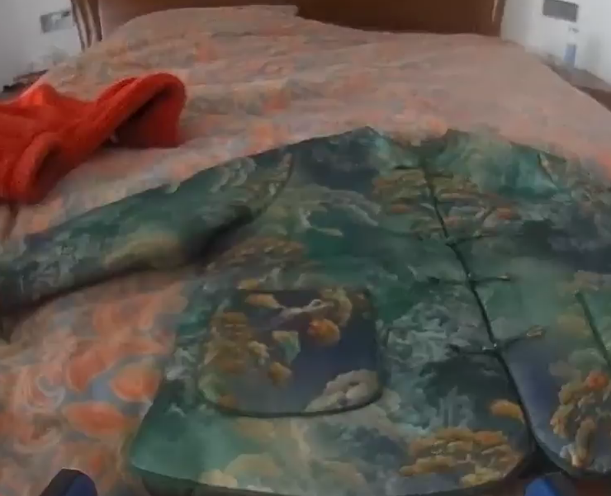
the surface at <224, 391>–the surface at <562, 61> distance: 2.4 meters
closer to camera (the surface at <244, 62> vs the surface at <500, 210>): the surface at <500, 210>
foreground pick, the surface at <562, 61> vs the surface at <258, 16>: the surface at <258, 16>
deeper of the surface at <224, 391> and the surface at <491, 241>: the surface at <491, 241>
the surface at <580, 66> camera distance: 2.1 meters
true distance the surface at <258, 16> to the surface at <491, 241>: 1.5 meters
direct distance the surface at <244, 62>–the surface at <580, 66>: 1.7 meters
